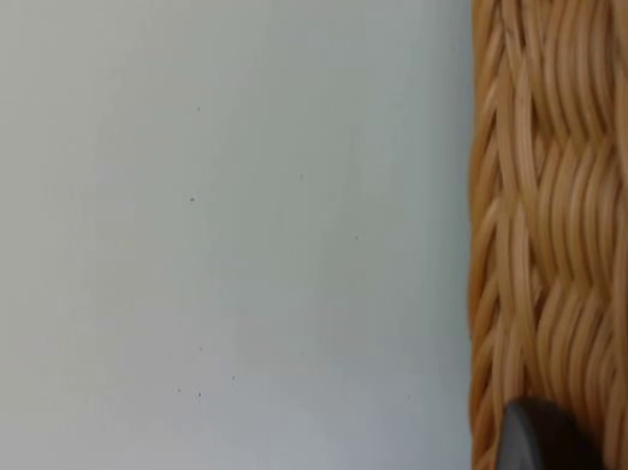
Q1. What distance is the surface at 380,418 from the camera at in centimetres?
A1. 25.8 centimeters.

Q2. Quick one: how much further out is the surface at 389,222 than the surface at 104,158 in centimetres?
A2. 4.9 centimeters.

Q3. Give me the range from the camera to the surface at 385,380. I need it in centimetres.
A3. 25.9 centimeters.

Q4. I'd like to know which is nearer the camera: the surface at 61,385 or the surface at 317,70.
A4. The surface at 61,385.

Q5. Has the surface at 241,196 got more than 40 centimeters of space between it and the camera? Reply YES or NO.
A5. NO.

